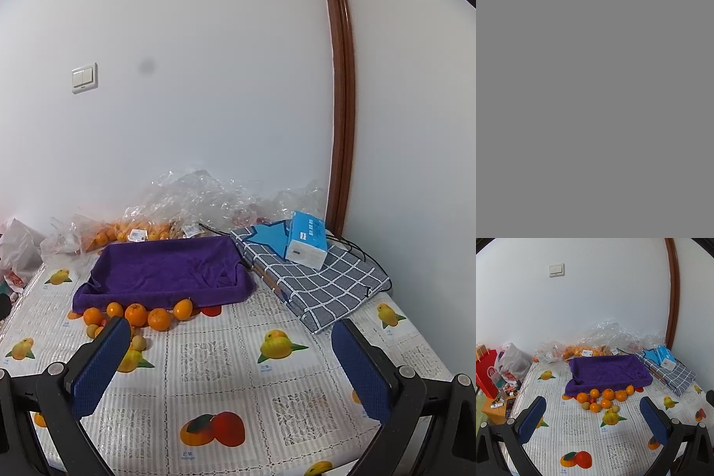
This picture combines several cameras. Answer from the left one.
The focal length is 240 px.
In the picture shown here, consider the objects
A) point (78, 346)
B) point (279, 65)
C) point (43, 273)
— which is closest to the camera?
point (78, 346)

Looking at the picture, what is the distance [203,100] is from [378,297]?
683 millimetres

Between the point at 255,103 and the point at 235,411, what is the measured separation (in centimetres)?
74.0

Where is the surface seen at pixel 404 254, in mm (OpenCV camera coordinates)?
(446, 37, 527)

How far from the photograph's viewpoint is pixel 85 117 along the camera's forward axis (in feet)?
1.798

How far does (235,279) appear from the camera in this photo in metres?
0.479

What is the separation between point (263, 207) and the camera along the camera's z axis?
2.371 ft

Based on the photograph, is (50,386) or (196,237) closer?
(50,386)

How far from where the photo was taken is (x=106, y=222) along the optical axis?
70.3 centimetres

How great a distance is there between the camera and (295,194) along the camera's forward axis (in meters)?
0.764

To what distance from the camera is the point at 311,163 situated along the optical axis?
74.5cm

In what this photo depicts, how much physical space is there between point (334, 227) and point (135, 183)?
0.692 metres

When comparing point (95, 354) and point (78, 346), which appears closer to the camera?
point (95, 354)

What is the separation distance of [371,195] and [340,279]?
0.329m

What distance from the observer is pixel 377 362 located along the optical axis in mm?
70

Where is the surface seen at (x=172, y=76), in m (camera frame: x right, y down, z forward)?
(-0.184, -0.467, 0.554)

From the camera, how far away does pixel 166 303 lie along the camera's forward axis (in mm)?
420

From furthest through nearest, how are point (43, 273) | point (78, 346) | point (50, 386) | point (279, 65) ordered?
point (279, 65) > point (43, 273) > point (78, 346) > point (50, 386)

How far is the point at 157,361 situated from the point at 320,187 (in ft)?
2.369

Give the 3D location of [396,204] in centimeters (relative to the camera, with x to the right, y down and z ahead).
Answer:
(42.8, -9.6, 53.7)

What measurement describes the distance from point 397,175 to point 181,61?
2.209 ft

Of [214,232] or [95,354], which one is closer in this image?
[95,354]

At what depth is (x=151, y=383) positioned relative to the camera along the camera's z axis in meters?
0.286
